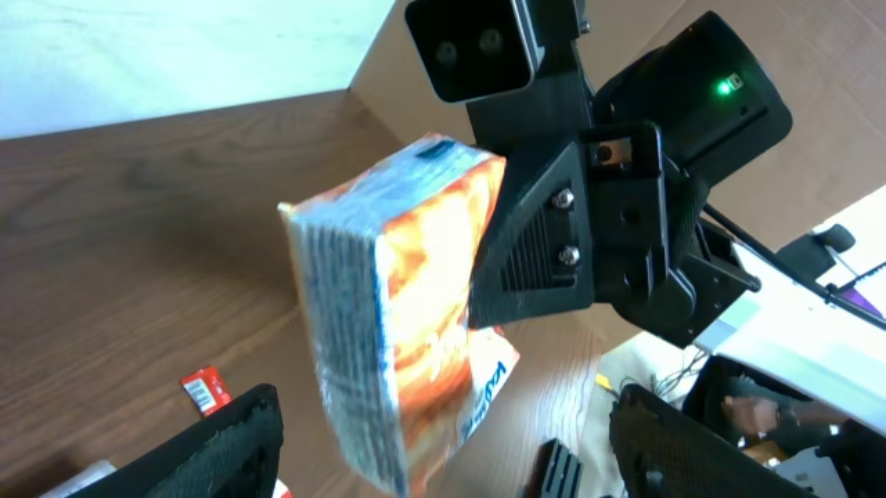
From the wrist cam's point of view, where is the small crinkled packet at (x=413, y=371) relative to the gripper's aim, horizontally and vertically?
=> 0.006 m to the left and 0.011 m up, then it's aligned.
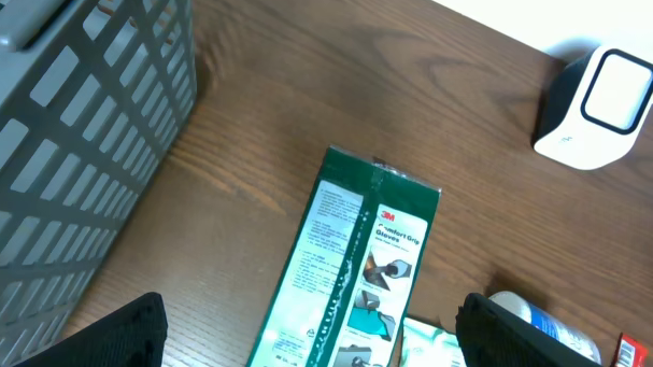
From the wrist cam's point of view, where is the packet at (x=326, y=338) relative to the gripper's aim, horizontally and vertically?
=> 0.015 m to the right and 0.211 m down, then it's aligned.
